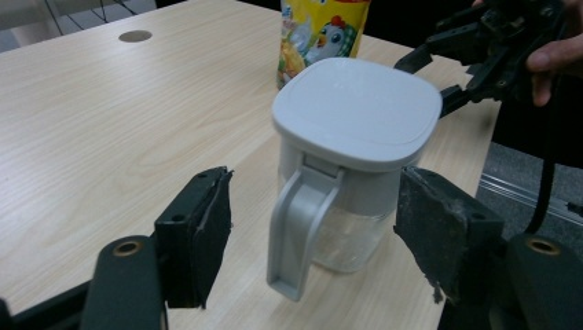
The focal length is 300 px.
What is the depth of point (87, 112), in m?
0.315
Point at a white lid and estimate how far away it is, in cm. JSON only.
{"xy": [356, 109], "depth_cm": 14.2}
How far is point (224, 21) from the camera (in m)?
0.537
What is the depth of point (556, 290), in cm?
5.2
